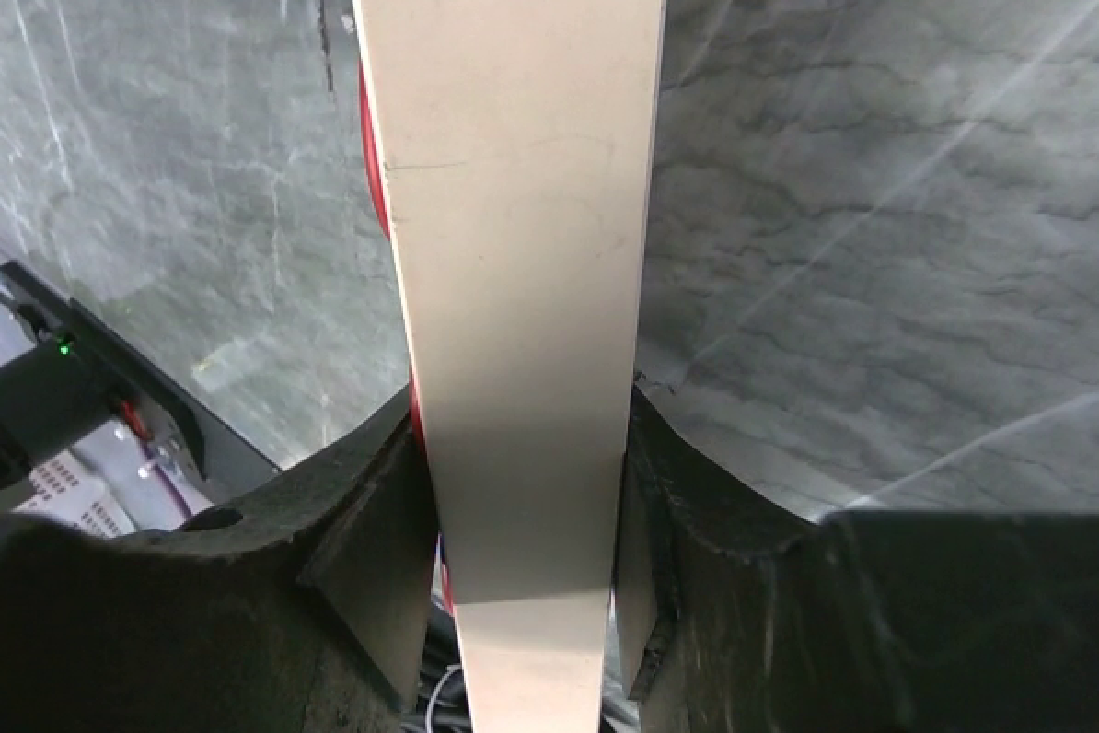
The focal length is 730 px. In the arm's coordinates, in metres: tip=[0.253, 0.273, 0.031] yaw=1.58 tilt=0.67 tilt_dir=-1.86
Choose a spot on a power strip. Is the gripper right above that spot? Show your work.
Power strip: pixel (501, 227)
Spot straight below the gripper: (578, 337)
Offset right in the image ≈ 0.023 m (as if seen from straight overhead; perspective puts the point's pixel left of the landing spot)
Offset up in the image ≈ 0.064 m
Image right, in the arm's axes = (cos(yaw), sin(yaw)) = (cos(1.58), sin(1.58)) = (-0.009, 1.000)
Image up, in the arm's axes = (-sin(yaw), cos(yaw)) = (-1.000, -0.009)
Move = offset right × image right + offset up × image up = 0.023 × (-0.009, 1.000) + 0.064 × (-1.000, -0.009) = (-0.064, 0.022) m
Goal = tip + move = (0.253, 0.273) + (-0.064, 0.022) = (0.189, 0.295) m
Distance to move = √((-0.064)² + 0.022²) = 0.068 m
Lined up (within 0.02 m)? 0.068 ≥ 0.02, so no
